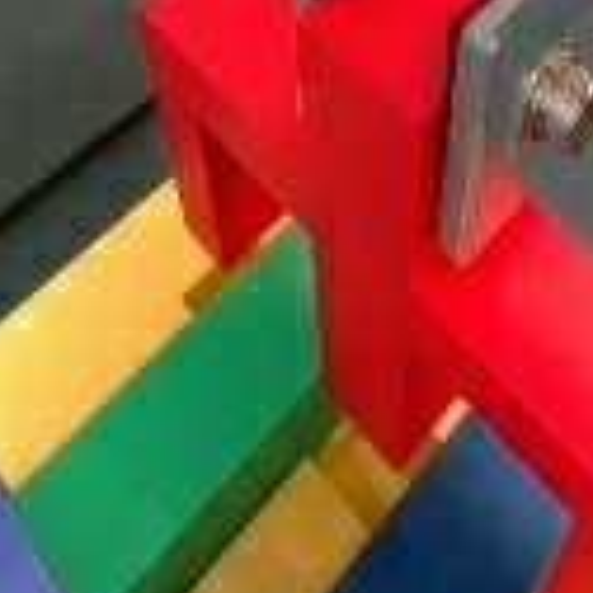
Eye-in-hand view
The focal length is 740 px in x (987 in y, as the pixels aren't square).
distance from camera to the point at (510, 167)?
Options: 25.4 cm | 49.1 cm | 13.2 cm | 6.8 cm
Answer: 13.2 cm
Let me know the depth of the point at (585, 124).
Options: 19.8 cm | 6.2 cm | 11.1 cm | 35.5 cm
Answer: 11.1 cm
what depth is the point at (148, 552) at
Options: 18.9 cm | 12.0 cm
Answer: 18.9 cm
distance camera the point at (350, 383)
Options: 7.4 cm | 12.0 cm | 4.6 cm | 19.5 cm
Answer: 19.5 cm
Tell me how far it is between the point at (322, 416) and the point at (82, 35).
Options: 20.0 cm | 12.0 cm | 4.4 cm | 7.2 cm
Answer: 20.0 cm
